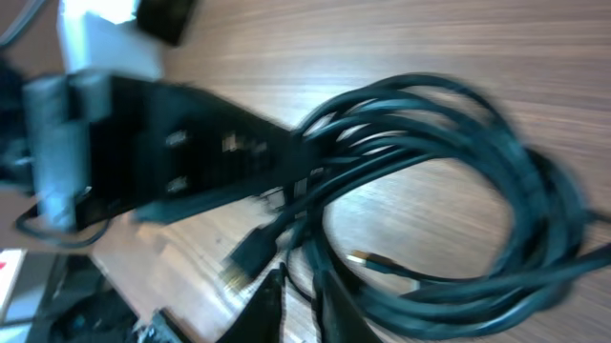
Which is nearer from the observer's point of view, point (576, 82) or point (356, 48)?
point (576, 82)

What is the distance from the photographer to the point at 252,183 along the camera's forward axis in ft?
0.466

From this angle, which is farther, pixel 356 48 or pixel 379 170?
pixel 356 48

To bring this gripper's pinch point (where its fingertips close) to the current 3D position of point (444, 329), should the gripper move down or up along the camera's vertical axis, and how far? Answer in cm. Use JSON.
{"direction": "down", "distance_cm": 3.3}

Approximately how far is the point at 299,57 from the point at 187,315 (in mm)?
519

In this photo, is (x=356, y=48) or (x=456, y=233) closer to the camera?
(x=456, y=233)

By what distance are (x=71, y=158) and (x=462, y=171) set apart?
361 millimetres

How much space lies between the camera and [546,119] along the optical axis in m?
0.317

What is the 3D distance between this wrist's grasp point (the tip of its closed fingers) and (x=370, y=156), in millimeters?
72

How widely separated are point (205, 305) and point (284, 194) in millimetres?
499

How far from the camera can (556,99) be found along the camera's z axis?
0.316 metres

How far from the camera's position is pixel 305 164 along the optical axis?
14.0 cm

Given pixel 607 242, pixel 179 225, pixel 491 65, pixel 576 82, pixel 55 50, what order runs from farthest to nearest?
1. pixel 55 50
2. pixel 179 225
3. pixel 491 65
4. pixel 576 82
5. pixel 607 242

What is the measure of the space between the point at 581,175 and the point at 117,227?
920 mm

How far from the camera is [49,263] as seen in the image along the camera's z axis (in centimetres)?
205.4

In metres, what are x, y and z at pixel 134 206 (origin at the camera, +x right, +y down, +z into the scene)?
(-0.078, 0.016, 0.143)

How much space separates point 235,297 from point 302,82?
381 mm

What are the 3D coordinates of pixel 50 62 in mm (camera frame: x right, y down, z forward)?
(-576, -249, 701)

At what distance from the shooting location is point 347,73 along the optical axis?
0.475 m

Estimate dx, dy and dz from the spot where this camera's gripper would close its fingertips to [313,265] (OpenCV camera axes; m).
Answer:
(0.006, 0.010, 0.052)

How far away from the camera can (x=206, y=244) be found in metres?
0.586

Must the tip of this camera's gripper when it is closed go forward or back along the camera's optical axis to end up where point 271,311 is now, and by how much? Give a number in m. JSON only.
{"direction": "back", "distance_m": 0.028}

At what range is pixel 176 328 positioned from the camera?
57.7cm

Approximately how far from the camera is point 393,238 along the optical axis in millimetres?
384

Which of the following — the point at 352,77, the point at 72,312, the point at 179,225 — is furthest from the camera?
the point at 72,312

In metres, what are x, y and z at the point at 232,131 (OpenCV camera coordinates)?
(-0.031, -0.018, 0.140)

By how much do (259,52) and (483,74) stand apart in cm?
40.7
